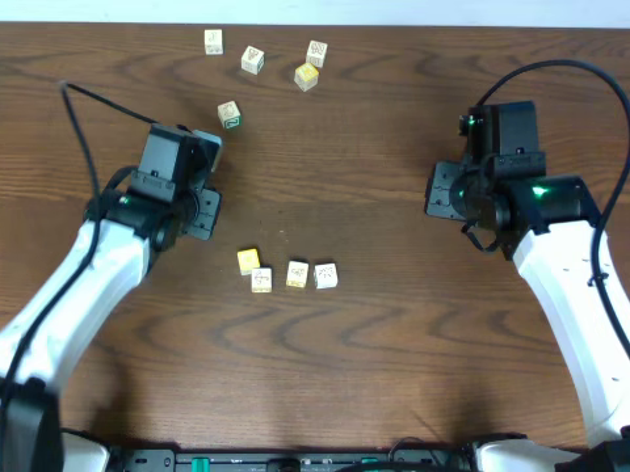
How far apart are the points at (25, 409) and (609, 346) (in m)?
0.42
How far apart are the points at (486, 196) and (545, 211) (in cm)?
5.5
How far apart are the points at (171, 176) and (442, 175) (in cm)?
31.4
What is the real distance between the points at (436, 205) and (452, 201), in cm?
1.8
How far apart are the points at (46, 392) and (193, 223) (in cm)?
37.2
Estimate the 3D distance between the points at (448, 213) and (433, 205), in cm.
2.0
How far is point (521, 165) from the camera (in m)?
0.57
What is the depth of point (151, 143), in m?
0.63
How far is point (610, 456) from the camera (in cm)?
39.8
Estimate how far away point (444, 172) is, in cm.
69.8
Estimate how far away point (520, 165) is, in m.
0.57
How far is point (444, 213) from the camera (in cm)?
70.4
